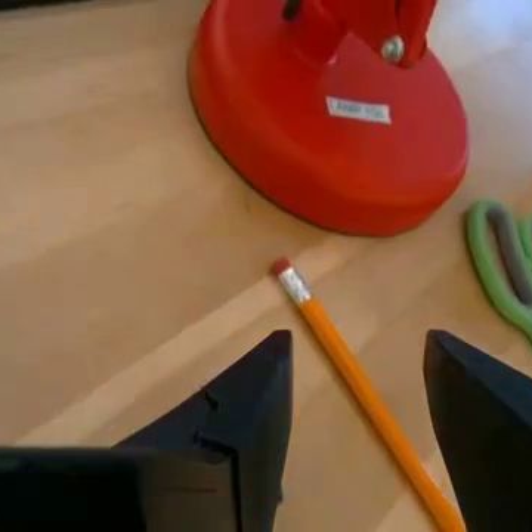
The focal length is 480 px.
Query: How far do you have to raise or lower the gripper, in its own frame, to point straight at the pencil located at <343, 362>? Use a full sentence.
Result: To bring the jaws onto the pencil located at <343, 362> vertically in the wrist view, the gripper should travel 1.6 inches down.
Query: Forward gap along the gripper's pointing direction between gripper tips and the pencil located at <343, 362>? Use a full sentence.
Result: The forward offset of the pencil located at <343, 362> from the gripper's fingertips along the gripper's axis is 2.5 inches.
